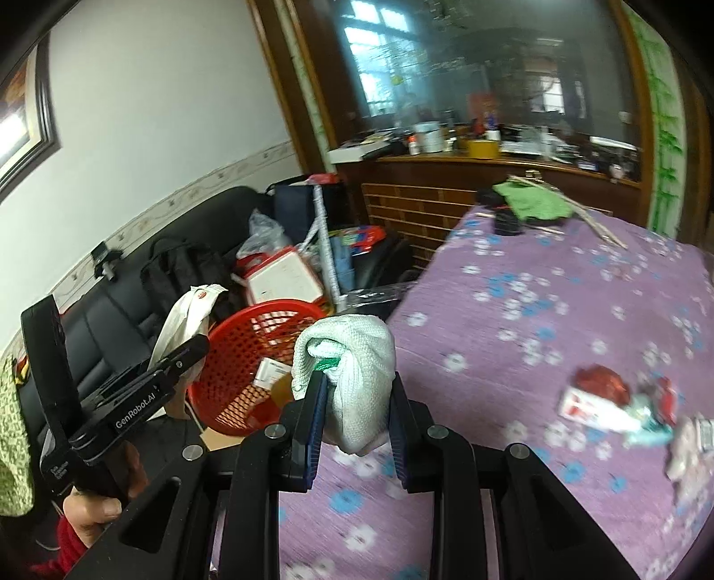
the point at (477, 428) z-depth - 8.7 in
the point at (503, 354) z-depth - 10.8 in
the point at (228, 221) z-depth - 42.5 in
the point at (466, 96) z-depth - 27.2 in
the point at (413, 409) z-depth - 3.6 in
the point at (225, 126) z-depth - 43.5 in
